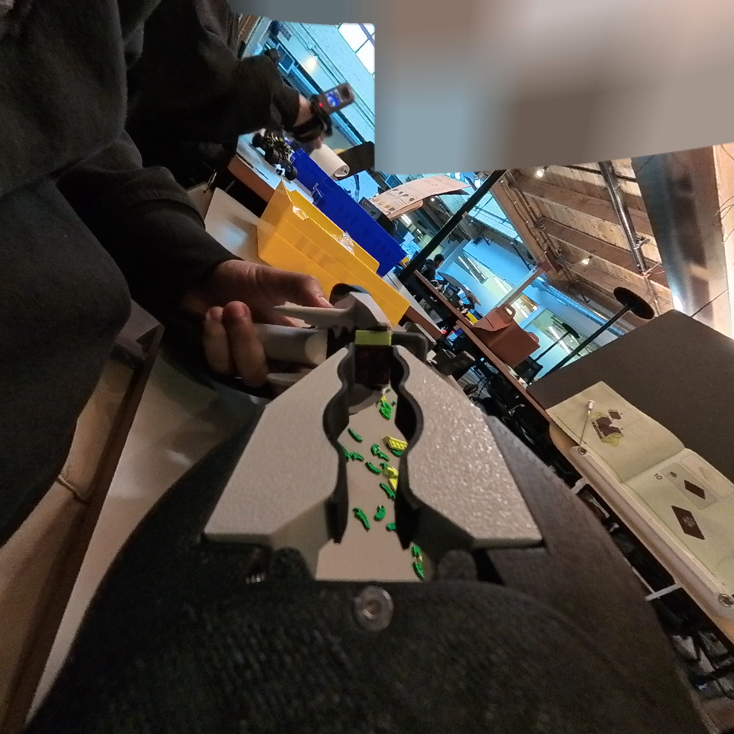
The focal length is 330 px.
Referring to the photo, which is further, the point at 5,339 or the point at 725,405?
the point at 725,405

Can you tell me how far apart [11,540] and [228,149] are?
0.843 meters

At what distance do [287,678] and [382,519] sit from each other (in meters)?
0.247

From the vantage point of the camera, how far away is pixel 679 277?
11.582ft

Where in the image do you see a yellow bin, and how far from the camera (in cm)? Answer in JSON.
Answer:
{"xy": [321, 256], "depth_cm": 56.4}

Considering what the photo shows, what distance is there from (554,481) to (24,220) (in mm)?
204

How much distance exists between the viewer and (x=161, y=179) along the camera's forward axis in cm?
25.5

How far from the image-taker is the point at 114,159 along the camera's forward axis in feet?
0.797

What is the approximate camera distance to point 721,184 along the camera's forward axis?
257.9cm

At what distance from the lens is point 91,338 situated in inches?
6.32

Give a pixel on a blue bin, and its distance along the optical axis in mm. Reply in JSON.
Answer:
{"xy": [346, 205], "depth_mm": 910}

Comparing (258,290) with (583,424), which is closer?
(258,290)

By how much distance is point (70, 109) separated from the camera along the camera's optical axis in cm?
11.7

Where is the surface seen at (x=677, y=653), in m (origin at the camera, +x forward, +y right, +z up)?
(2.725, 2.688, -2.488)

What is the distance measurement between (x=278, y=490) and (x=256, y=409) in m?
0.208

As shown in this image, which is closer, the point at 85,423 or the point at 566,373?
the point at 85,423

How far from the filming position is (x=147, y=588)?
2.17 inches

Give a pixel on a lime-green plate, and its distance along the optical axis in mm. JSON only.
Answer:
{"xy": [373, 338], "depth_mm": 150}

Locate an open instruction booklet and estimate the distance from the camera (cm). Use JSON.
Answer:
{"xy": [665, 488], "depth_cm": 40.5}

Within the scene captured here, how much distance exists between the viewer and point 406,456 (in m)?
0.081

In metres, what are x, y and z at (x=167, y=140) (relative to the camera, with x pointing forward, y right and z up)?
(0.758, -0.434, 0.492)
